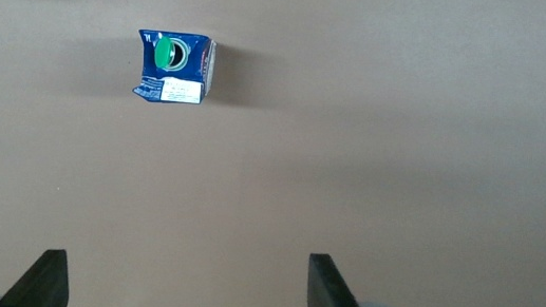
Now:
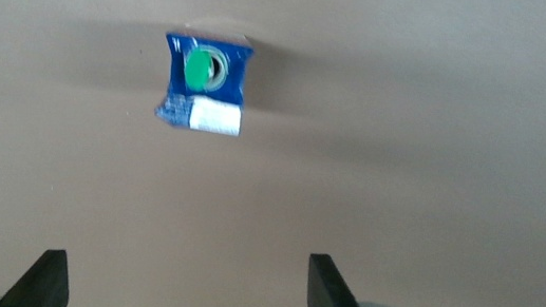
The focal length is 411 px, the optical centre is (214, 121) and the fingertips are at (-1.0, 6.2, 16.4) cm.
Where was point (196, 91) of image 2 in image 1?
[164, 73]
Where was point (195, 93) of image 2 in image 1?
[165, 75]
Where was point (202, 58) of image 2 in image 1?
[166, 44]
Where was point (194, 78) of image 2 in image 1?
[161, 61]
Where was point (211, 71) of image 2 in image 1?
[173, 52]
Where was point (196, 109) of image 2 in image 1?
[166, 86]
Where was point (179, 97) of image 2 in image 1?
[152, 79]
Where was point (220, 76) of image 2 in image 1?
[182, 59]
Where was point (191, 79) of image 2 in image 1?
[159, 62]
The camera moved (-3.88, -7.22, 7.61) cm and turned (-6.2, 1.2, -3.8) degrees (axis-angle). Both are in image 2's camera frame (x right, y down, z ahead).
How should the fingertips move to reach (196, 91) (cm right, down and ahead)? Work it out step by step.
Match in image 1: (164, 73)
Lens distortion: small
Without the rotation = (164, 73) rotated by (6.2, -1.2, 3.8) degrees = (159, 23)
Disparity in y = 23 - 91 = -68 px
Pixels from centre = 23 - 121 = -98 px
Depth = (focal length * move down - pixels from centre * move ahead) / disparity = (411 * (-7.22) - (-98) * 7.61) / (-68) = (-2967.42 - (-745.78)) / (-68) = -2221.64 / (-68) = 32.7 cm
Right of the camera = (x - centre x) * depth / focal length = (196 - 214) * 32.7 / 411 = -1.4 cm
Down from the camera = (y - centre y) * depth / focal length = (91 - 121) * 32.7 / 411 = -2.4 cm
From the fingertips = (right, down, depth) - fingertips = (-1.4, -2.4, 32.7) - (-1.0, 6.2, 16.4) = (-0.4, -8.6, 16.3) cm
Between the fingers? no
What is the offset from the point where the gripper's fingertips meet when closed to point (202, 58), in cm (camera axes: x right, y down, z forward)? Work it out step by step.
Match in image 1: (166, 44)
Lens distortion: small
Without the rotation = (166, 44) rotated by (6.2, -1.2, 3.8) degrees = (163, -7)
Disparity in y = -7 - 58 = -65 px
Pixels from centre = -7 - 121 = -128 px
Depth = (focal length * move down - pixels from centre * move ahead) / disparity = (411 * (-7.22) - (-128) * 7.61) / (-65) = (-2967.42 - (-974.08)) / (-65) = -1993.34 / (-65) = 30.7 cm
Right of the camera = (x - centre x) * depth / focal length = (202 - 214) * 30.7 / 411 = -0.9 cm
Down from the camera = (y - centre y) * depth / focal length = (58 - 121) * 30.7 / 411 = -4.7 cm
From the fingertips = (right, down, depth) - fingertips = (-0.9, -4.7, 30.7) - (-1.0, 6.2, 16.4) = (0.1, -10.9, 14.3) cm
Between the fingers? no
